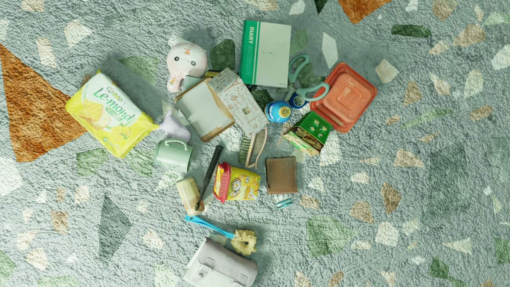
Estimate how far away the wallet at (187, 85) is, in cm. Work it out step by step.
Edge pixels: (197, 77), (177, 115)
True span across the line of sight ≈ 13.1 cm
Apparent span = √((197 - 177)² + (115 - 77)²) = 43 px
Focal length ≈ 370 px
Distance from the camera = focal length · true span / apparent span = 370 · 13.1 / 43 = 112.7 cm
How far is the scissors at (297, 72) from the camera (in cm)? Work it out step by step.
Edge pixels: (293, 58), (322, 98)
True span across the line of sight ≈ 15.3 cm
Apparent span = √((322 - 293)² + (98 - 58)²) = 49 px
Distance from the camera = focal length · true span / apparent span = 370 · 15.3 / 49 = 115.5 cm
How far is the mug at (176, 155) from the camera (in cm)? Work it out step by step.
Edge pixels: (155, 148), (191, 158)
True span across the line of sight ≈ 11.3 cm
Apparent span = √((191 - 155)² + (158 - 148)²) = 37 px
Distance from the camera = focal length · true span / apparent span = 370 · 11.3 / 37 = 113.0 cm
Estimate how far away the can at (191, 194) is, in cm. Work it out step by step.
Edge pixels: (183, 178), (197, 214)
True span across the line of sight ≈ 12.0 cm
Apparent span = √((197 - 183)² + (214 - 178)²) = 39 px
Distance from the camera = focal length · true span / apparent span = 370 · 12.0 / 39 = 113.8 cm
